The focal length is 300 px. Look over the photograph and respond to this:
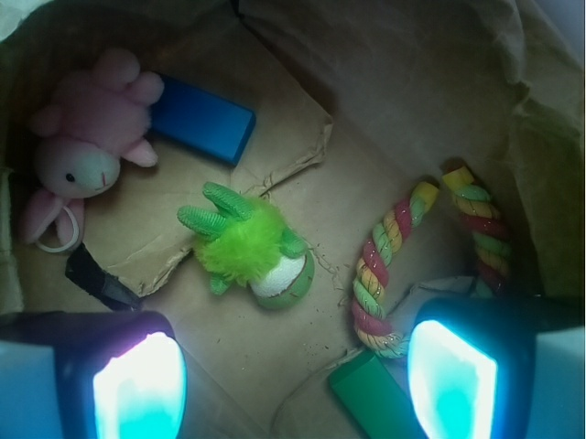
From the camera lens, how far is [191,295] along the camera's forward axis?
178mm

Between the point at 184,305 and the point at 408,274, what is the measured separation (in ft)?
0.444

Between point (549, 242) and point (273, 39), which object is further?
point (273, 39)

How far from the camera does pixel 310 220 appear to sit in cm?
18.3

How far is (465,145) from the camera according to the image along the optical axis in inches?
5.85

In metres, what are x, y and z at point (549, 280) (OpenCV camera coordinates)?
(0.115, 0.024, 0.118)

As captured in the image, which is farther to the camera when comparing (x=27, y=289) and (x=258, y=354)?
(x=258, y=354)

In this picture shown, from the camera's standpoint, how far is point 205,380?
175 millimetres

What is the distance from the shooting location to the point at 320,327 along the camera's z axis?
183 millimetres

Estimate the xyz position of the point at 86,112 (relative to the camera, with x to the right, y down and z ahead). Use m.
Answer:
(-0.090, -0.052, 0.135)

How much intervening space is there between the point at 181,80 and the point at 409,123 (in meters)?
0.135

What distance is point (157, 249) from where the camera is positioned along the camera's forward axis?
16.7 cm

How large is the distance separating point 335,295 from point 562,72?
0.146 m

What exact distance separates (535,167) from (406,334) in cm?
10.8

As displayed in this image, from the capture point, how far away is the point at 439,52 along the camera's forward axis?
0.123m

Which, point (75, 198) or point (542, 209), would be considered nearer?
point (542, 209)

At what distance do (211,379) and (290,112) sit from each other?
16.7 cm

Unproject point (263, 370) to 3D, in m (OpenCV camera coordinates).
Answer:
(-0.009, 0.088, 0.179)

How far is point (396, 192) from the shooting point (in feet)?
0.607

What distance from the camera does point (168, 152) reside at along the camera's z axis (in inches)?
7.03

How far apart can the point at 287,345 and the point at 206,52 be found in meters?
0.185
